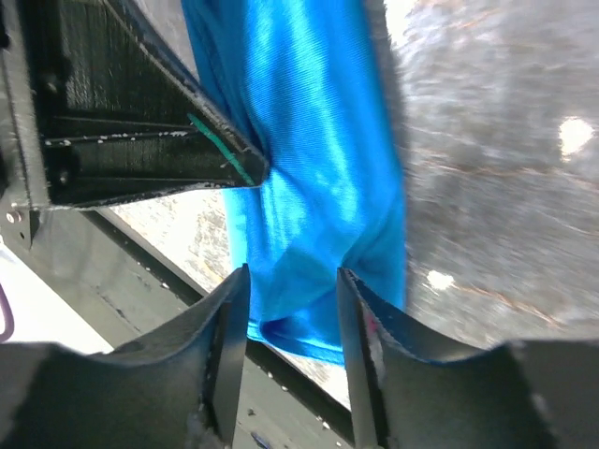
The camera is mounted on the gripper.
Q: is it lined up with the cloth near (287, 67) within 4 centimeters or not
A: no
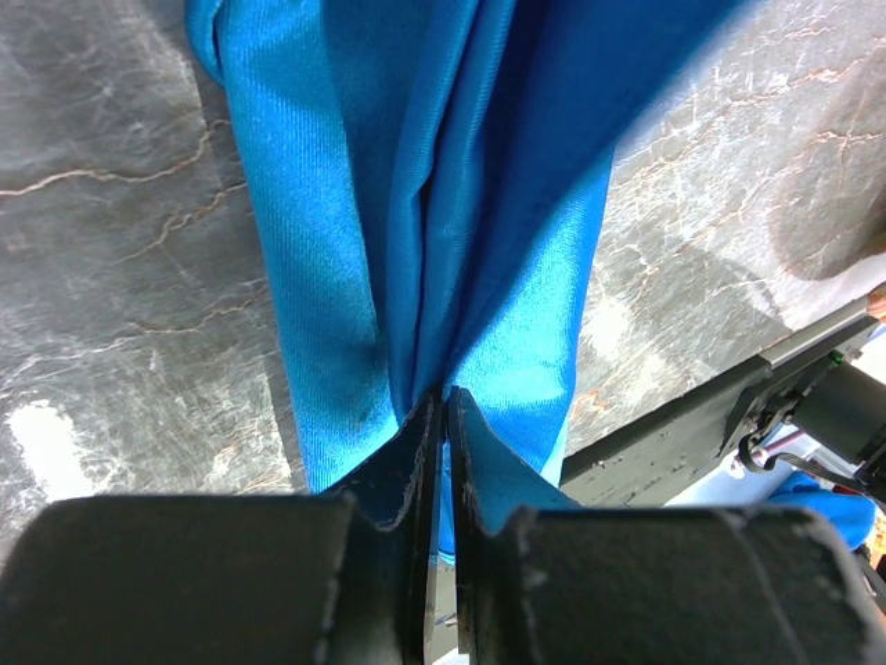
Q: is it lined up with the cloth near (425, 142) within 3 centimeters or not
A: no
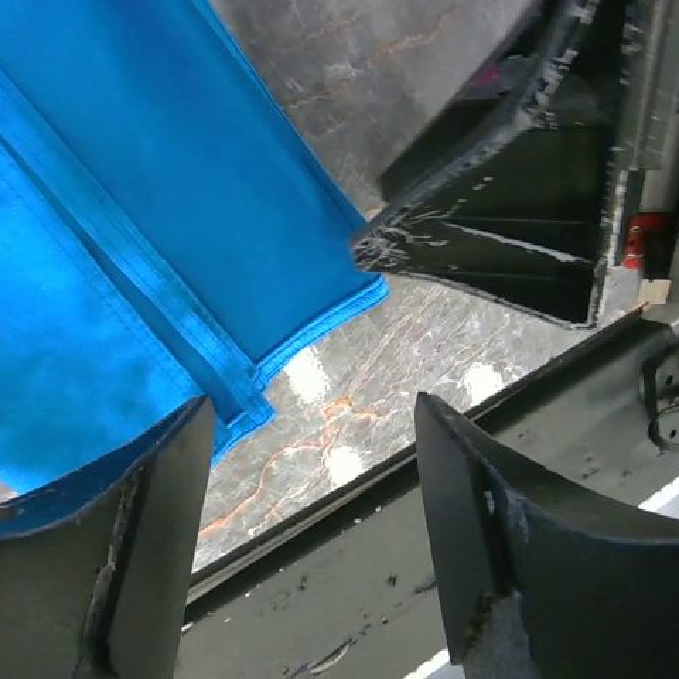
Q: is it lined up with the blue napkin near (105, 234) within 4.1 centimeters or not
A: no
